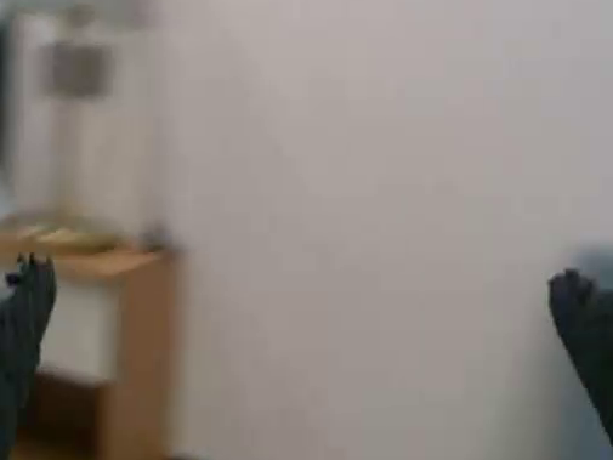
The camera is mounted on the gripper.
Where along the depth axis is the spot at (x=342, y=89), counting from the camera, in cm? Somewhere near 129.8 cm.
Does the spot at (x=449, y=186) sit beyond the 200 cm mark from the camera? no
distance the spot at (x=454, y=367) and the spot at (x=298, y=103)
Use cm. Straight line: 54.4 cm.
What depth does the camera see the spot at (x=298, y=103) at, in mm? The camera is 1318 mm from the spot at (x=298, y=103).
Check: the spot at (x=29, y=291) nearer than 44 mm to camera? no
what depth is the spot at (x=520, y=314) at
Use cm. I'd say 125.6 cm.
